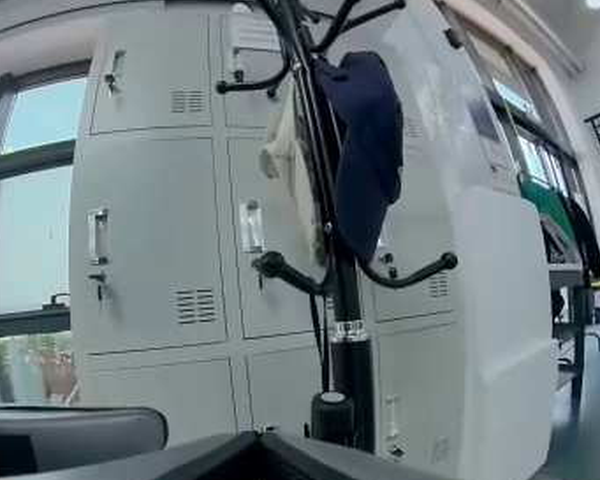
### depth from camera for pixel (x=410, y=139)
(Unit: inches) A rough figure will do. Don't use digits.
thirty inches

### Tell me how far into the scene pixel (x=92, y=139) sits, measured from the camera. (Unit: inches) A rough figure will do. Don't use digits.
eighteen inches

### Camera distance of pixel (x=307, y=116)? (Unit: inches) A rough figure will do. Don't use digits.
thirteen inches

